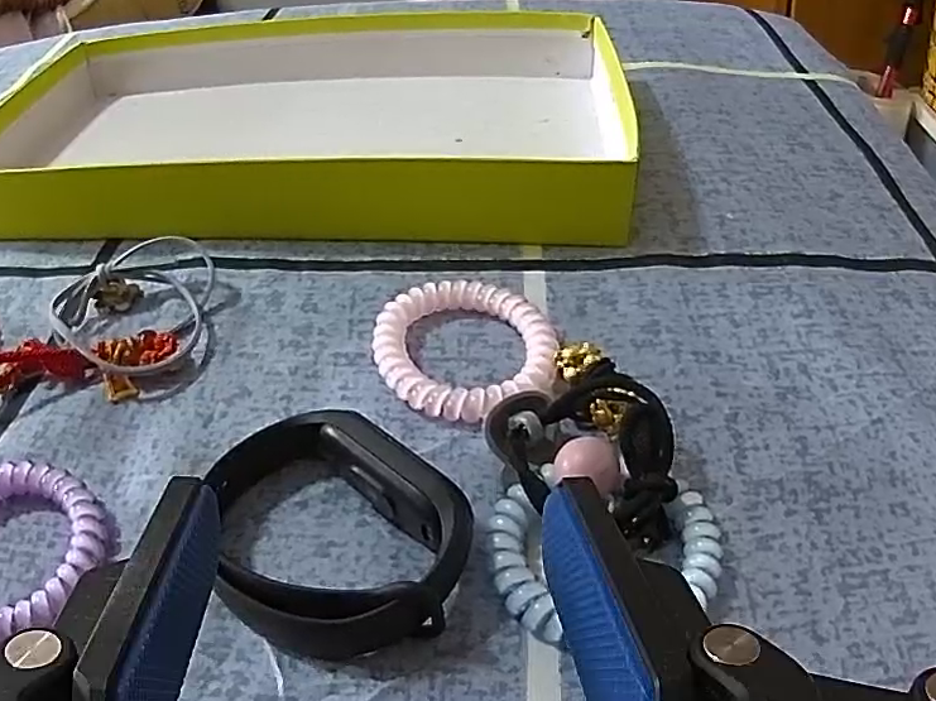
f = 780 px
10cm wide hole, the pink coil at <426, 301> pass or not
Yes
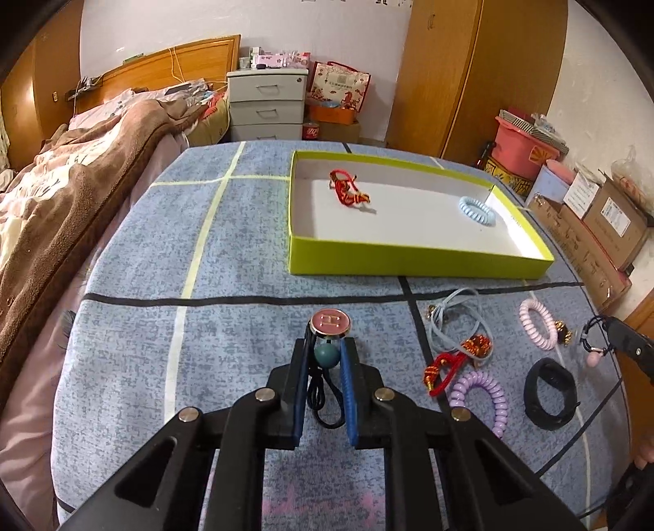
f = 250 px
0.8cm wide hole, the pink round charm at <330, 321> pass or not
No
